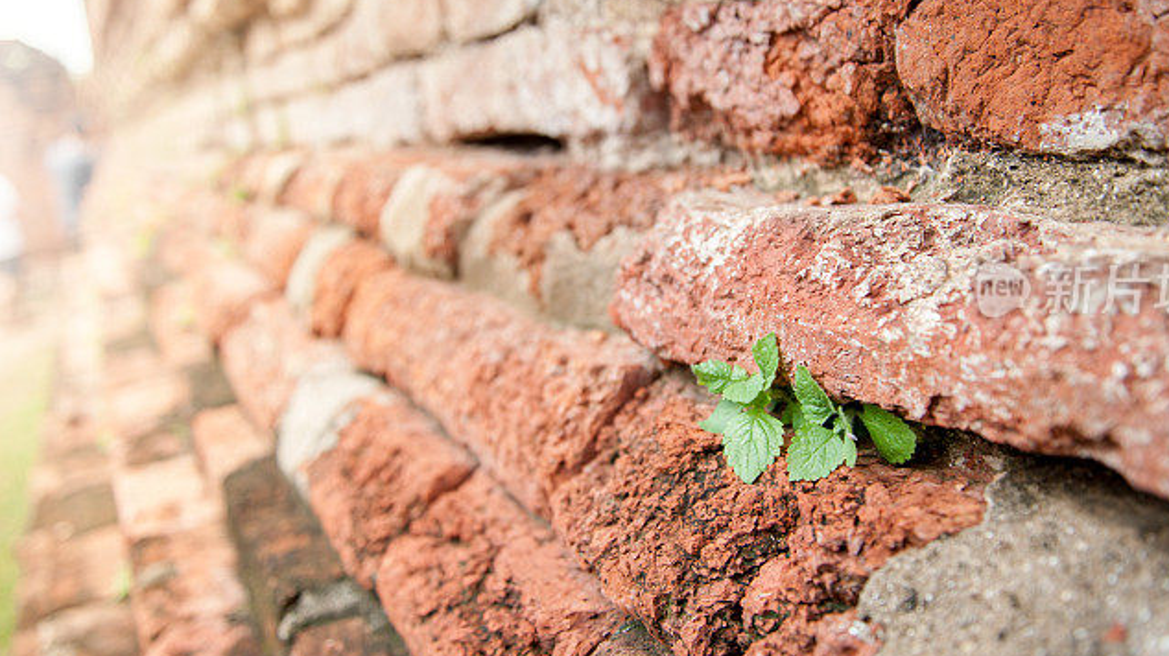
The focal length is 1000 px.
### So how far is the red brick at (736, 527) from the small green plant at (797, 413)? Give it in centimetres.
Measured in 3D, the distance from the red brick at (736, 527) to the small green plant at (797, 413) is 4.5 centimetres.

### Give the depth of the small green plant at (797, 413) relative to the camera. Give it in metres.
The distance from the camera to the small green plant at (797, 413) is 0.350 metres.

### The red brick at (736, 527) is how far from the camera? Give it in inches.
The camera sees the red brick at (736, 527) at a depth of 13.3 inches.

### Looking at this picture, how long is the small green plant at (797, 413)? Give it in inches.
Physically, the small green plant at (797, 413) is about 3.2 inches in length.

